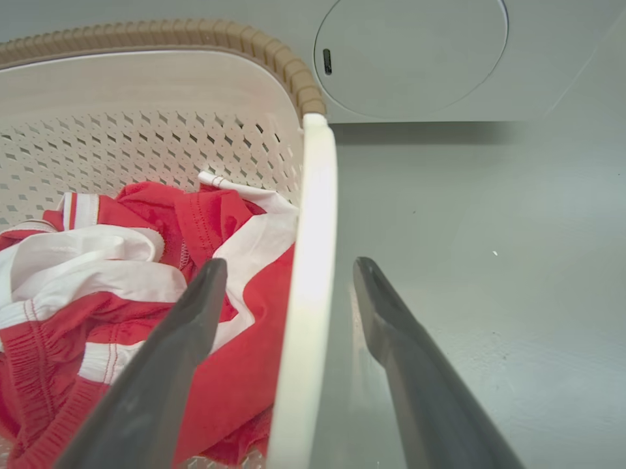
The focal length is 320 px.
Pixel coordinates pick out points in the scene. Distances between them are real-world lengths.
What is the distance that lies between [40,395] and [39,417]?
0.01m

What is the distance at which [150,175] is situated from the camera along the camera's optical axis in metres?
0.24

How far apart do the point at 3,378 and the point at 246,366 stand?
0.486ft

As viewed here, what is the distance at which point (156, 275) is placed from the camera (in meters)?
0.19

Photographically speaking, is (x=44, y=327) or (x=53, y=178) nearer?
(x=44, y=327)

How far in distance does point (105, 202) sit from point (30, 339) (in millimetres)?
99

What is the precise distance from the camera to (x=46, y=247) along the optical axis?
17.3cm

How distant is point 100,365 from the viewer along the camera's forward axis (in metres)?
0.17

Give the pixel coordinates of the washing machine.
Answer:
(412, 58)

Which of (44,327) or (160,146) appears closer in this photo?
(44,327)

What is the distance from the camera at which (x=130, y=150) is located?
0.23m

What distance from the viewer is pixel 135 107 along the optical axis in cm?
20.9

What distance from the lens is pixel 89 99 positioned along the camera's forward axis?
0.684 feet

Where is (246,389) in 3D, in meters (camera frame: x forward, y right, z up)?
(0.141, -0.030, -0.071)

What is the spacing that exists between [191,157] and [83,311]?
4.61 inches

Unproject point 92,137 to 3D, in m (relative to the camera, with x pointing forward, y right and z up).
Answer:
(0.224, -0.154, 0.068)

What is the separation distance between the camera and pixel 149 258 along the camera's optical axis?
0.20 m

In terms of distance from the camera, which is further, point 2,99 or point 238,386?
point 2,99
